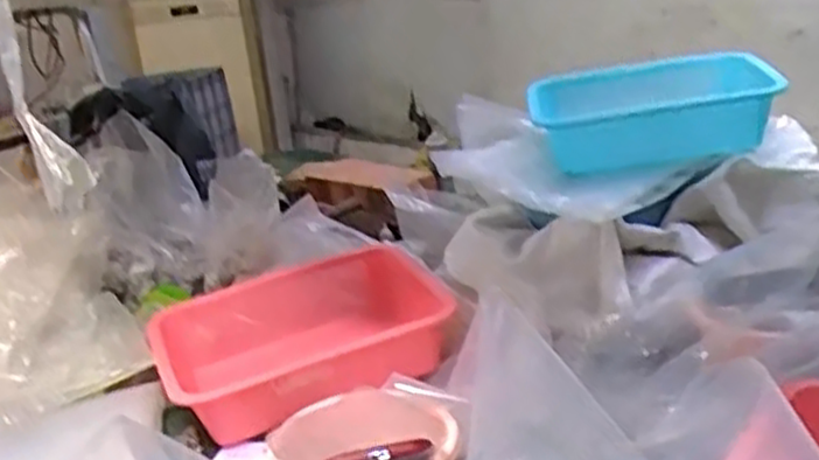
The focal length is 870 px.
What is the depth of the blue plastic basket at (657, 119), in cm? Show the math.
Opposite edges: (531, 121), (787, 84)
True size ≈ 29.2 cm
Size in the image = √((787 − 531)² + (121 − 84)²) = 259 px
Depth = focal length × true size ÷ size in the image = 870 × 29.2 ÷ 259 = 98.1 cm
